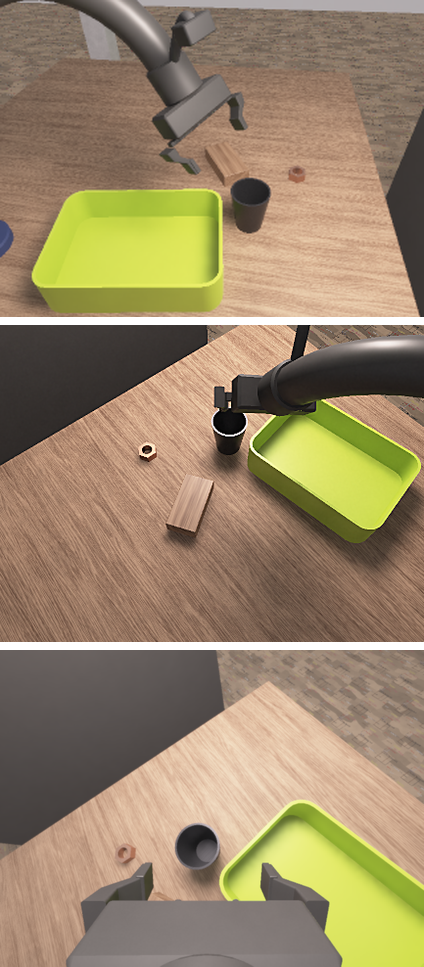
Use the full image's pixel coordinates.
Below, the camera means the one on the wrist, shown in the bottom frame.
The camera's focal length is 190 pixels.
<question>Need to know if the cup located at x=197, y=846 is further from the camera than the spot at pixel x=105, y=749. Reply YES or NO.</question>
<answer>NO</answer>
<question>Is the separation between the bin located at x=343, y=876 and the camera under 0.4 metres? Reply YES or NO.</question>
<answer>YES</answer>
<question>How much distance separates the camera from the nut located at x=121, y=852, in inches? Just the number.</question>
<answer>14.3</answer>
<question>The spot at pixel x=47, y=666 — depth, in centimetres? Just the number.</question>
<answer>40.5</answer>
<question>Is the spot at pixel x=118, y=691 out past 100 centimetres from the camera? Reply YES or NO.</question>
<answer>NO</answer>
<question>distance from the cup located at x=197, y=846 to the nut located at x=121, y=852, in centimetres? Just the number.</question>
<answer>15.3</answer>
